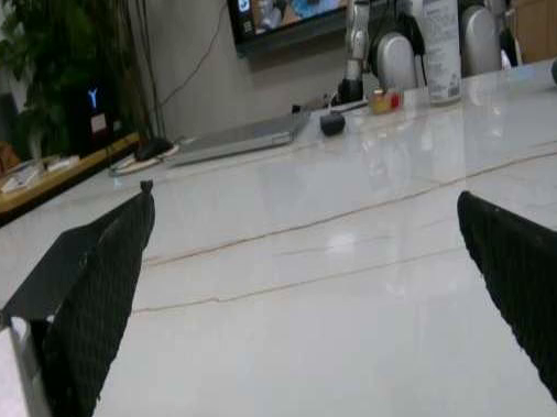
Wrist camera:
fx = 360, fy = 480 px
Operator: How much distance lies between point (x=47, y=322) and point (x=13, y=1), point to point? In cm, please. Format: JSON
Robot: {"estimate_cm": 319.7}
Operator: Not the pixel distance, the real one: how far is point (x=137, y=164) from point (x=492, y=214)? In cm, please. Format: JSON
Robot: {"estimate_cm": 93.8}
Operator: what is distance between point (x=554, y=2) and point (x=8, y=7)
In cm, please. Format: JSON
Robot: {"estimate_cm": 345.1}
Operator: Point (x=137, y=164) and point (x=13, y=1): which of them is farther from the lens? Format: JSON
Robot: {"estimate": "point (x=13, y=1)"}
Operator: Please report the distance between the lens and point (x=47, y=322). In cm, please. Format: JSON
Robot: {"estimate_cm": 6.8}
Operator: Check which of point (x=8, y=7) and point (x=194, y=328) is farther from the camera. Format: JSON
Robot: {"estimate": "point (x=8, y=7)"}
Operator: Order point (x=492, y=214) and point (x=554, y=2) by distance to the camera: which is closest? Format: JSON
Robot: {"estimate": "point (x=492, y=214)"}
